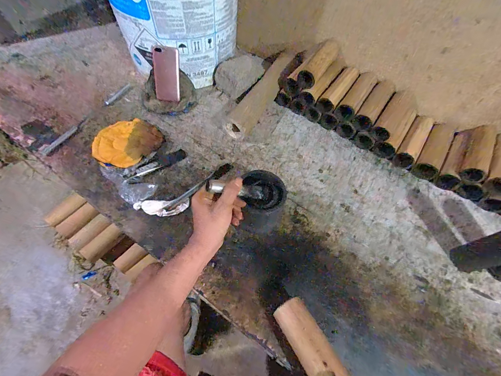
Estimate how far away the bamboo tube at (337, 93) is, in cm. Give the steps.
Opposite edges: (357, 69), (319, 112)
Actual span parallel to the image plane ≈ 16.7 cm
Span in pixels = √((357 − 319)² + (112 − 69)²) = 57 px
Focal length ≈ 240 px
Depth = focal length × actual span ÷ span in pixels = 240 × 16.7 ÷ 57 = 70.3 cm
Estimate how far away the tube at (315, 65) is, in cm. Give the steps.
Opposite edges: (336, 42), (299, 88)
Actual span parallel to the image plane ≈ 16.5 cm
Span in pixels = √((336 − 299)² + (88 − 42)²) = 59 px
Depth = focal length × actual span ÷ span in pixels = 240 × 16.5 ÷ 59 = 67.1 cm
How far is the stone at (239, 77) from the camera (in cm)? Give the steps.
Opposite edges: (218, 89), (257, 56)
Actual span parallel to the image plane ≈ 15.8 cm
Span in pixels = √((257 − 218)² + (89 − 56)²) = 51 px
Depth = focal length × actual span ÷ span in pixels = 240 × 15.8 ÷ 51 = 74.4 cm
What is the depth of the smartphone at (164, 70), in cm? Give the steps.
Opposite edges: (164, 46), (167, 101)
Actual span parallel to the image plane ≈ 15.8 cm
Span in pixels = √((167 − 164)² + (101 − 46)²) = 55 px
Depth = focal length × actual span ÷ span in pixels = 240 × 15.8 ÷ 55 = 68.9 cm
